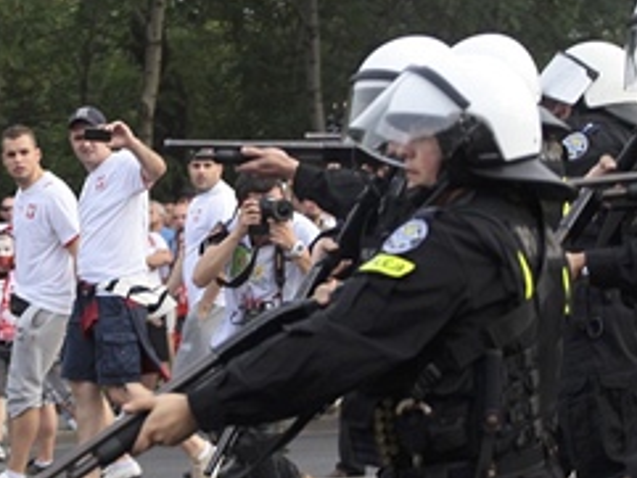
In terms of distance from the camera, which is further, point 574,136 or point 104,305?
point 104,305

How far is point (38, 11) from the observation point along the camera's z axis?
75.6 ft

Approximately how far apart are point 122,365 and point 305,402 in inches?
261

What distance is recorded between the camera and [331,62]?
2591cm

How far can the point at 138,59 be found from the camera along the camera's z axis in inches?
1020

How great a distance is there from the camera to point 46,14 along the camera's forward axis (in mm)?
23031

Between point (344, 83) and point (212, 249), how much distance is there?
14414 mm

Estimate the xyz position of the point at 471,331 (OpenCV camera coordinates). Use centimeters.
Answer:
(32, 20, 530)

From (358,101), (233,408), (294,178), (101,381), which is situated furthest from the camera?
(101,381)

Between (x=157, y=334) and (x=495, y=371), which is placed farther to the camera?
(x=157, y=334)

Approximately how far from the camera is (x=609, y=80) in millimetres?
8498

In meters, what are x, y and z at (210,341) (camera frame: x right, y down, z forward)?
(-0.62, 0.59, 14.19)

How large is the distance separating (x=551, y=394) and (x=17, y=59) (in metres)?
18.0

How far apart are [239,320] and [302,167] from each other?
414 centimetres

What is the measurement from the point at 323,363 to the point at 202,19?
21.5 m

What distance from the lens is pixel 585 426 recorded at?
24.5ft

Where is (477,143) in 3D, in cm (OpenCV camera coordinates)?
(34, -20, 543)

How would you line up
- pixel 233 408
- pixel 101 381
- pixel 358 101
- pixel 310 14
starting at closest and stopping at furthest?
1. pixel 233 408
2. pixel 358 101
3. pixel 101 381
4. pixel 310 14

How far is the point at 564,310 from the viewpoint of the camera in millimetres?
5679

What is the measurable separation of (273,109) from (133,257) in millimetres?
15017

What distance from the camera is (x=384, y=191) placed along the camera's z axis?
24.0 ft

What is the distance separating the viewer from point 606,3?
24.8 m

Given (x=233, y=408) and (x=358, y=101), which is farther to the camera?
(x=358, y=101)
